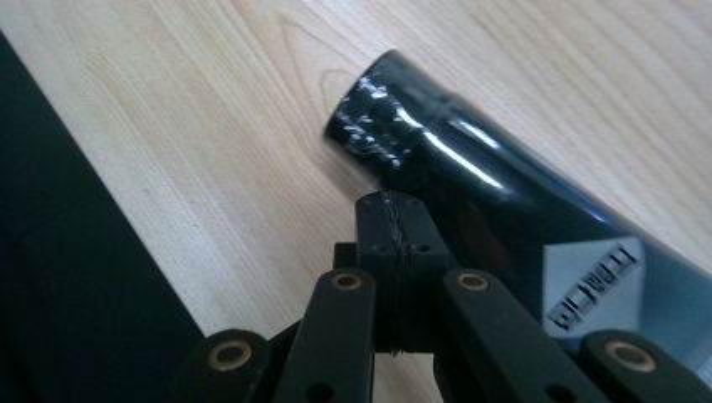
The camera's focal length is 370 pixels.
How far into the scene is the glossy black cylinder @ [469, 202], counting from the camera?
0.112 m
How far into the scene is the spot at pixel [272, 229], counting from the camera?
0.141 m
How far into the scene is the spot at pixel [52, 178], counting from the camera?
0.155 m
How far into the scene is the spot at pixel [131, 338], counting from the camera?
0.144 m
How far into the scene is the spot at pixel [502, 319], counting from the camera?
0.060 m
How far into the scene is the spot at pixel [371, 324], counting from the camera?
0.059 m
